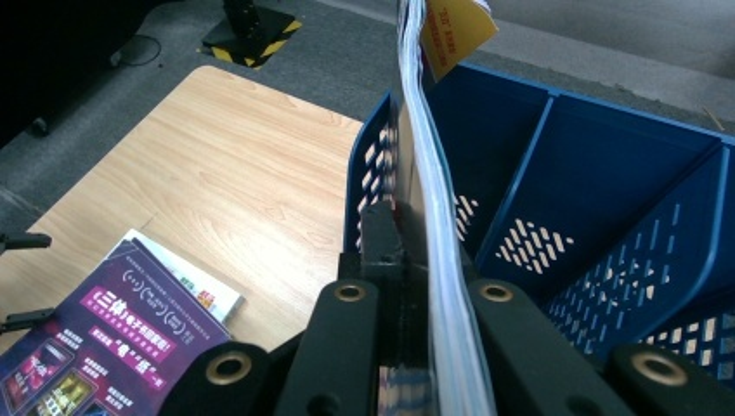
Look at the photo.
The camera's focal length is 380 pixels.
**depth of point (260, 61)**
5.1 feet

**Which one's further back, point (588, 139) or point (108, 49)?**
point (108, 49)

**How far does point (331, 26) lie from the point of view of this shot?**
5.3 feet

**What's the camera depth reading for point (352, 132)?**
1.8 feet

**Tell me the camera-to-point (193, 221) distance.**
1.6 feet

